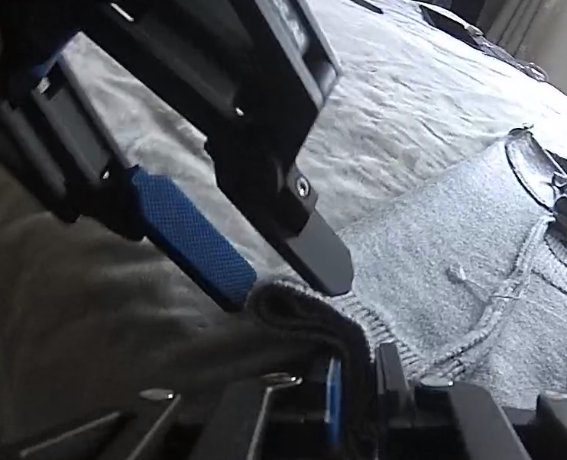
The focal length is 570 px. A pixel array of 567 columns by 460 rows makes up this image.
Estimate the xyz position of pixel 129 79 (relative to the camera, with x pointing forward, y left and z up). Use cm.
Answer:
(33.3, 9.6, 9.1)

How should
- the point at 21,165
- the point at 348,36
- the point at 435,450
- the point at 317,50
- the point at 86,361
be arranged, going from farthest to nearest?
the point at 348,36 > the point at 86,361 > the point at 21,165 > the point at 317,50 > the point at 435,450

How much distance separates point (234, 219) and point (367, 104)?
279 mm

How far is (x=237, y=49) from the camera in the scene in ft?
0.371

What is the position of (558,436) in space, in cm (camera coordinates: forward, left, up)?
(7.4, -4.0, -3.2)

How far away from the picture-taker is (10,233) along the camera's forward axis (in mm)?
217

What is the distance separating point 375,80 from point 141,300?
476 millimetres

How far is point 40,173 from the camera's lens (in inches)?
6.19

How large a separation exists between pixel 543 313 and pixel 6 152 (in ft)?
0.855

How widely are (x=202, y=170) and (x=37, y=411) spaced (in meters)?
0.142

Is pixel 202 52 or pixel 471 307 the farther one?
pixel 471 307

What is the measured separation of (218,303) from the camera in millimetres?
179

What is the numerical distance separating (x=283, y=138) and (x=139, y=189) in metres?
0.057

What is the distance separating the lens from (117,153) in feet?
0.546

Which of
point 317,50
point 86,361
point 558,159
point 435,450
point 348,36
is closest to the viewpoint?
point 435,450

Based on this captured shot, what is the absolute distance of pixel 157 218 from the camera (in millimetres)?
166

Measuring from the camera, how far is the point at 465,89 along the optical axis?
780 mm

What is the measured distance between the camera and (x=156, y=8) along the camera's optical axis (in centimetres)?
10.9

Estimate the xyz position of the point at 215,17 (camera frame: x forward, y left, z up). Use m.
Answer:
(0.108, 0.015, 0.042)

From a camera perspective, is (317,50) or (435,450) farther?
(317,50)

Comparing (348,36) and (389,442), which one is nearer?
(389,442)

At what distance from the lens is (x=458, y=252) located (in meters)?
0.300

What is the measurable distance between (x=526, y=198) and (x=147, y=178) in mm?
342
